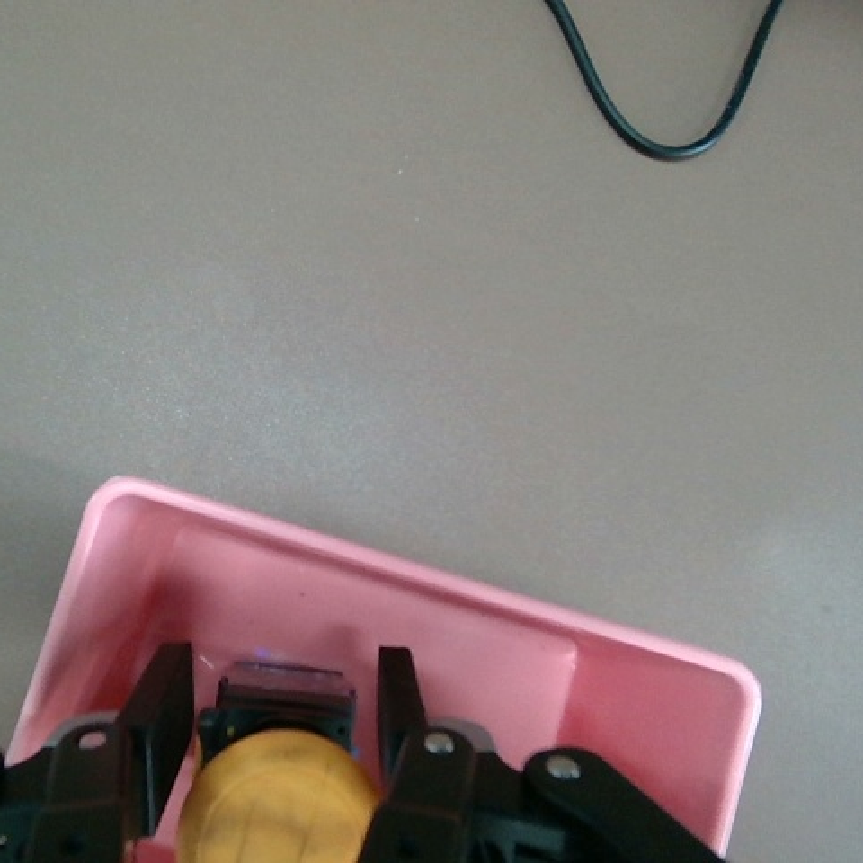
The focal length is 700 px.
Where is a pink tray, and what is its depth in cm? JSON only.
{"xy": [473, 621], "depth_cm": 21.0}
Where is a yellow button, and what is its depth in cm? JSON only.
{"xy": [284, 799], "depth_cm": 13.0}
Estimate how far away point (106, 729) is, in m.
0.12
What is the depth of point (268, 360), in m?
0.21
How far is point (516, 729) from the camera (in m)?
0.21
